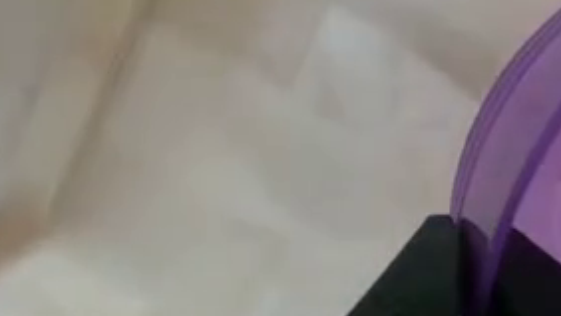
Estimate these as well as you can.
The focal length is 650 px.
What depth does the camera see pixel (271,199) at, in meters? 0.223 m
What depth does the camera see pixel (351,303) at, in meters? 0.224 m
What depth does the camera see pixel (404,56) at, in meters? 0.200 m
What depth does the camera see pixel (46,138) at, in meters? 0.240 m
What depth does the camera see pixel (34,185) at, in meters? 0.246 m
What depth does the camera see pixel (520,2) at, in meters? 0.187 m
